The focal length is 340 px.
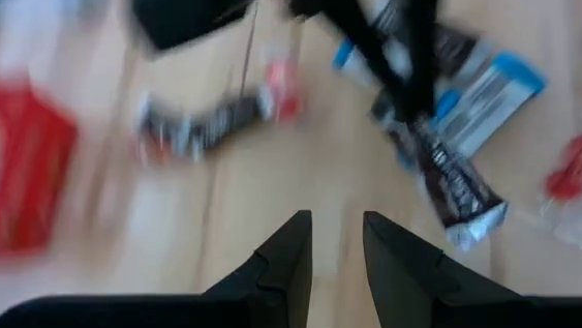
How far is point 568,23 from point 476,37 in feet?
0.183

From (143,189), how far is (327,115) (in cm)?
15.9

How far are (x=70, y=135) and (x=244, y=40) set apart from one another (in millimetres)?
180

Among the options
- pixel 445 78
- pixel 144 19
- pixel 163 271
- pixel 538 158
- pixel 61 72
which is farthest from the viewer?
pixel 61 72

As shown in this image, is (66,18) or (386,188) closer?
(386,188)

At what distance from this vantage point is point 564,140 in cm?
18.2

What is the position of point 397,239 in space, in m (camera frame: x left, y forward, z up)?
(-0.026, 0.081, -0.019)

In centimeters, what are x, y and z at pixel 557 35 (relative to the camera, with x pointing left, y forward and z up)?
(-16.7, 20.0, 8.0)

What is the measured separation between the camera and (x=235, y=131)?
258 millimetres

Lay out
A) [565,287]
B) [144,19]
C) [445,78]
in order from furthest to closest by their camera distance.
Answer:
[445,78] > [565,287] > [144,19]

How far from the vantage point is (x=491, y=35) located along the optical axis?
21.4 centimetres

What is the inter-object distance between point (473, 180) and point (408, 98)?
45 mm

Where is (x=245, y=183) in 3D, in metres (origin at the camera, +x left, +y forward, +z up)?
(0.033, 0.245, -0.014)

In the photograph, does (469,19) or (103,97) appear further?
(103,97)

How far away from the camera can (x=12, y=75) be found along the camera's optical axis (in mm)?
376

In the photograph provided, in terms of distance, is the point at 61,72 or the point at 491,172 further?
the point at 61,72

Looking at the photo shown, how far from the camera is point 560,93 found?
190 mm

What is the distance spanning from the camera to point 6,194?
256 mm

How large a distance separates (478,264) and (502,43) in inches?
5.56

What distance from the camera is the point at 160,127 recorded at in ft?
0.857

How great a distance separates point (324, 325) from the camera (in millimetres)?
200

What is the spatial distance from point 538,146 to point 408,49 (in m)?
0.113

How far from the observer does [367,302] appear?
0.196 meters
